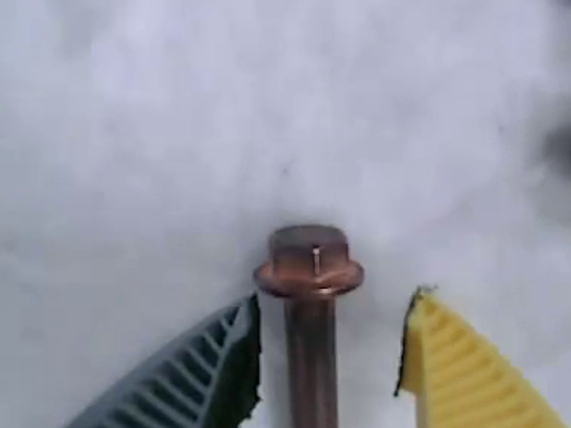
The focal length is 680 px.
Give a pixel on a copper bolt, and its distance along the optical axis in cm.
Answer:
[310, 362], 12.4 cm

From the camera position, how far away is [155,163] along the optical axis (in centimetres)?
13.5

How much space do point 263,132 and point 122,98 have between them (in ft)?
0.093

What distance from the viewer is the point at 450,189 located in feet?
0.431

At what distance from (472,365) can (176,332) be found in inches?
2.53

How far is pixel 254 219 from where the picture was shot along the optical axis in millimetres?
136

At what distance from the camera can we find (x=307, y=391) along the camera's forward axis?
0.127 meters

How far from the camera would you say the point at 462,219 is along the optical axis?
0.132m

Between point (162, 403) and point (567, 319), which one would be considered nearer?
point (162, 403)

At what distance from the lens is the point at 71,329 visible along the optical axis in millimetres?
143

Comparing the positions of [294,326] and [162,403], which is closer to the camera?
[162,403]

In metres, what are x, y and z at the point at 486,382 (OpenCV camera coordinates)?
(0.030, 0.025, 0.100)

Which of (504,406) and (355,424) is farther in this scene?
(355,424)

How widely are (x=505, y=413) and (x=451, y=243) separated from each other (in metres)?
0.045

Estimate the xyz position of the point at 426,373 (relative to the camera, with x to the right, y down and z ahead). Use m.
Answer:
(0.022, 0.024, 0.103)

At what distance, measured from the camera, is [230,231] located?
0.448 ft

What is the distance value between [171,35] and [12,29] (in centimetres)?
3.1

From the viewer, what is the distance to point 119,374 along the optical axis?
0.144 m
